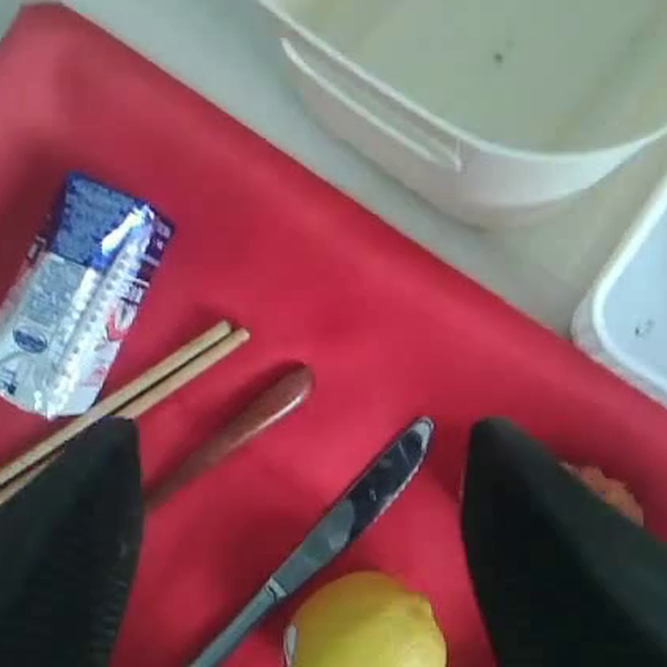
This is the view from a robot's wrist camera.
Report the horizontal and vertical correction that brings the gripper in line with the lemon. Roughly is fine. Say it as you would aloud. two centimetres to the right, sixteen centimetres down
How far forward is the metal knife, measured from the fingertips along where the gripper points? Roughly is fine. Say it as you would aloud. nineteen centimetres
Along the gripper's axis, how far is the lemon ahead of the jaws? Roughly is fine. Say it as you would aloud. thirteen centimetres
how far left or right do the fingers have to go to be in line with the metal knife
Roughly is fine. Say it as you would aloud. four centimetres to the right
